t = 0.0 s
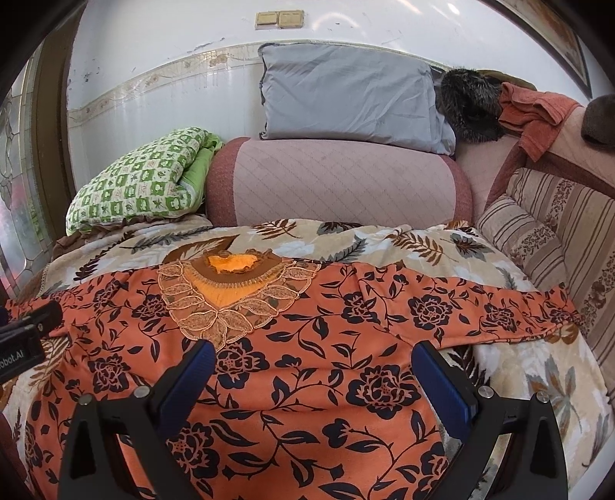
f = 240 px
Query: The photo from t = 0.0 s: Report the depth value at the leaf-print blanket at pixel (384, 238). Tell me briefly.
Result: Depth: 481 millimeters.
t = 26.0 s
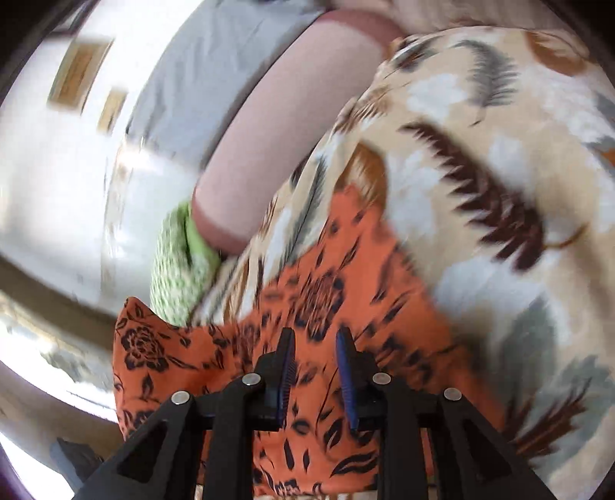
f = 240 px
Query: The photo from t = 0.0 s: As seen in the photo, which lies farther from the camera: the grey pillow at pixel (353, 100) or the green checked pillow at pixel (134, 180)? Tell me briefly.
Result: The grey pillow, I'd say.
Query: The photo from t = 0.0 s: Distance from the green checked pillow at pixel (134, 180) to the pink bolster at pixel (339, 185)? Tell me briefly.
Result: Around 541 millimeters, point to point.
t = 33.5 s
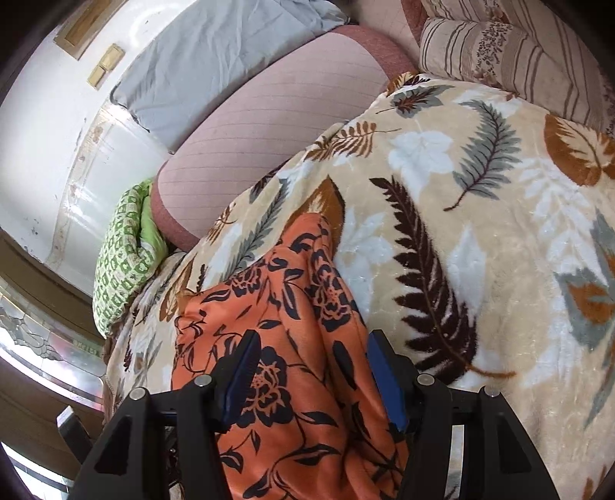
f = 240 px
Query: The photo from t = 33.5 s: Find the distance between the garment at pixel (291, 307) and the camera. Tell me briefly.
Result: 165 millimeters or so.
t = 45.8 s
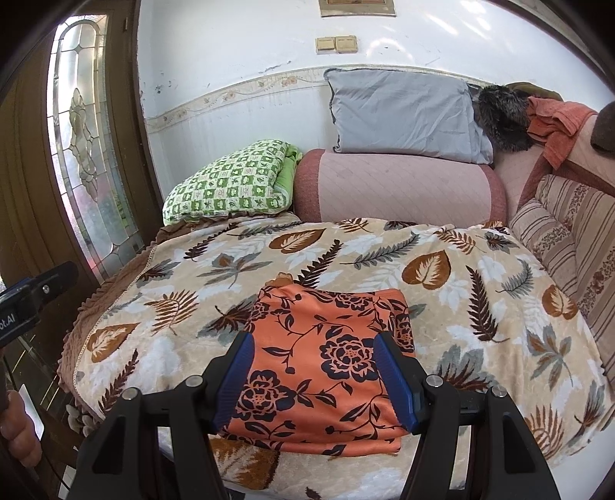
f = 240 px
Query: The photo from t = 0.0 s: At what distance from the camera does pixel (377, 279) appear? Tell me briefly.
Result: It's about 367 millimeters away.
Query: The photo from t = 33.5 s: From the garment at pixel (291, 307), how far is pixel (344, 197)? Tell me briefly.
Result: Roughly 177 millimeters in a straight line.
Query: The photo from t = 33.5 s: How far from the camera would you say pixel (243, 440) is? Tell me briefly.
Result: 136 millimeters.
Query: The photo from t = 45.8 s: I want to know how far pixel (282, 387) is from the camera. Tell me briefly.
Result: The depth is 243 millimeters.
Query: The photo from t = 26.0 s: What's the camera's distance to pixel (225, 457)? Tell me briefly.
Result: That's 45 millimeters.
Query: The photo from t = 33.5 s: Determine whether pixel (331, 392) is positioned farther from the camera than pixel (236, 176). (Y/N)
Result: N.
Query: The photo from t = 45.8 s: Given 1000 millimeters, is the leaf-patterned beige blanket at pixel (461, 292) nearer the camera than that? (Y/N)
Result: Y.
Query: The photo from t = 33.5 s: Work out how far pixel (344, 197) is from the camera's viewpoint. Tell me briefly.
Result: 285 millimeters, roughly.
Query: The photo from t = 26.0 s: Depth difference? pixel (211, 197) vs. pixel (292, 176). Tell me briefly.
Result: 76 millimeters more distance.
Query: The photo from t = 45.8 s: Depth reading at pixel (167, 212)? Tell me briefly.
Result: The depth is 765 millimeters.
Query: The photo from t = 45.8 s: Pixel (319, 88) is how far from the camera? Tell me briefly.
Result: It's about 778 millimeters away.
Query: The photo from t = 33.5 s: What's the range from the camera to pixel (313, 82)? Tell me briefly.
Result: It's 390 millimeters away.
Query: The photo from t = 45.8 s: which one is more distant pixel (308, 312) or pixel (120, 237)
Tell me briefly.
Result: Pixel (120, 237), I'd say.
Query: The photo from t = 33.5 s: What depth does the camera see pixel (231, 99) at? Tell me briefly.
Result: 445 millimeters or so.
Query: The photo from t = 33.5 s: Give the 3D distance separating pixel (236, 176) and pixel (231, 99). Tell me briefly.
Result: They're about 215 millimeters apart.
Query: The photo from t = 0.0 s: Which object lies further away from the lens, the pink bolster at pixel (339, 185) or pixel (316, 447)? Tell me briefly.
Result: Probably the pink bolster at pixel (339, 185).
